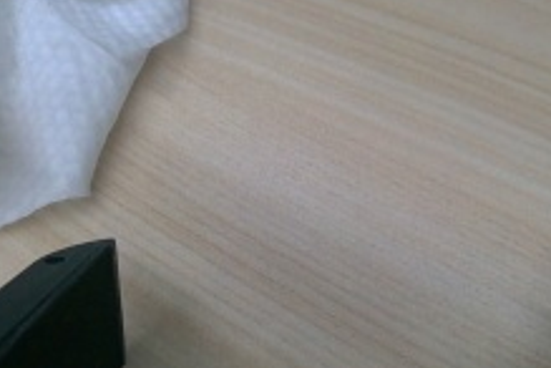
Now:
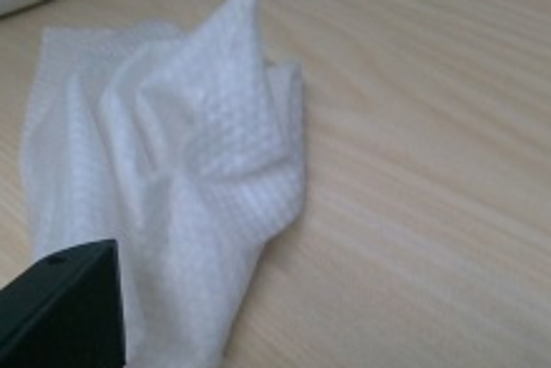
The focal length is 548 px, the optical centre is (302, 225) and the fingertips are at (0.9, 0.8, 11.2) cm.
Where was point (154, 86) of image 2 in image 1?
out of view
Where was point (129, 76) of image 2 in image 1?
out of view
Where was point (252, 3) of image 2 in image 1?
out of view
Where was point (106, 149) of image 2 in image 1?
out of view
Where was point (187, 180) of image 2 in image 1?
out of view
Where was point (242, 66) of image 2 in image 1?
out of view
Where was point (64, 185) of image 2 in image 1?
out of view
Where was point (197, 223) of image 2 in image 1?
[50, 36]
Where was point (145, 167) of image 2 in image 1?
out of view
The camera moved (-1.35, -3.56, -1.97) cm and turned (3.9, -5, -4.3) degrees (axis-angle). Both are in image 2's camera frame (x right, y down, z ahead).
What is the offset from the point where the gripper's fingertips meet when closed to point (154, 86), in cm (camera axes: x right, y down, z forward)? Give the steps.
Same point in image 1: out of view, so can't triangulate
Depth ~ 15.7 cm
Right of the camera = (x - centre x) * depth / focal length = (154 - 302) * 15.7 / 548 = -4.2 cm
Down from the camera = (y - centre y) * depth / focal length = (86 - 225) * 15.7 / 548 = -4.0 cm
Offset = (right, down, depth) - fingertips = (-4.2, -4.0, 15.7) - (0.9, 0.8, 11.2) = (-5.1, -4.8, 4.5) cm
Between the fingers? no
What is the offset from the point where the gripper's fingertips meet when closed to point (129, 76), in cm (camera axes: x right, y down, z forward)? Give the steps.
Same point in image 1: out of view, so can't triangulate
Depth ~ 16.1 cm
Right of the camera = (x - centre x) * depth / focal length = (129 - 302) * 16.1 / 548 = -5.1 cm
Down from the camera = (y - centre y) * depth / focal length = (76 - 225) * 16.1 / 548 = -4.4 cm
Offset = (right, down, depth) - fingertips = (-5.1, -4.4, 16.1) - (0.9, 0.8, 11.2) = (-6.0, -5.2, 4.9) cm
Between the fingers? no
